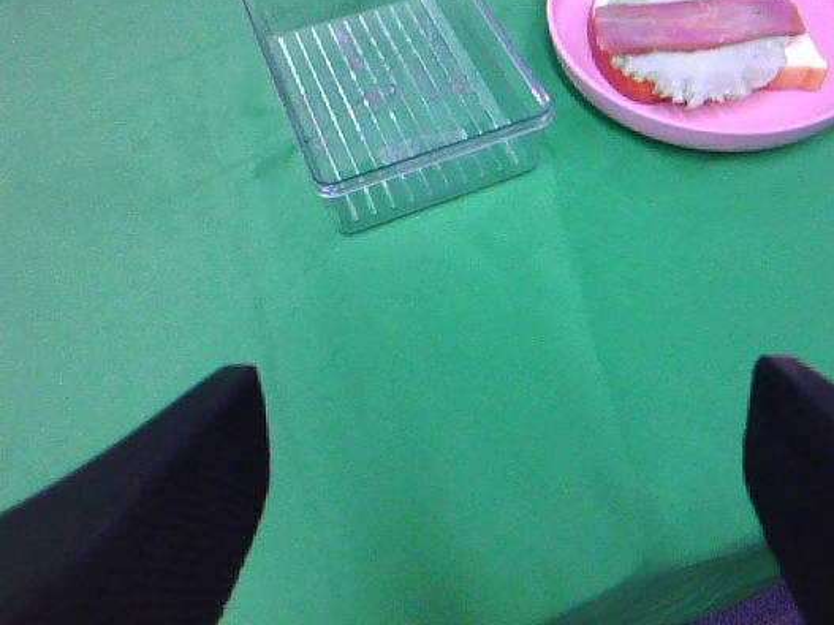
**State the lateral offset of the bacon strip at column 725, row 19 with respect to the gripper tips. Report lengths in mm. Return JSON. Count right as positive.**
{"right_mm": 143}

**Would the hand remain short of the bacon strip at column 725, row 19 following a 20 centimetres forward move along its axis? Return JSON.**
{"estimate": true}

